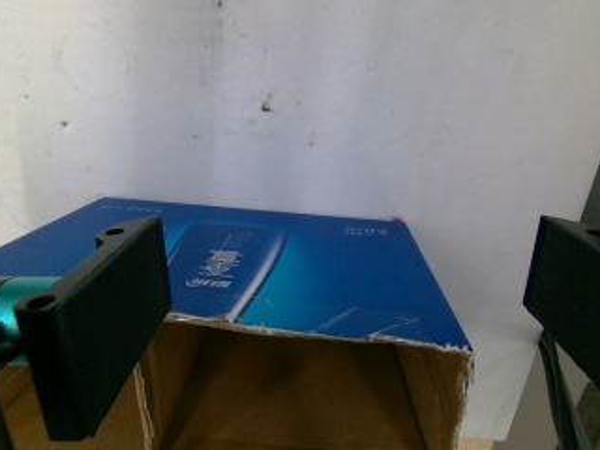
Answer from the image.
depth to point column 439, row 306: 8.0 inches
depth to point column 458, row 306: 14.0 inches
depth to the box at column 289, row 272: 8.9 inches
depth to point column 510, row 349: 14.5 inches
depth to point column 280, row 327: 6.9 inches
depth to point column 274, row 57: 11.5 inches
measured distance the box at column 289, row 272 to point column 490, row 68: 8.2 inches
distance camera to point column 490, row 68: 11.3 inches
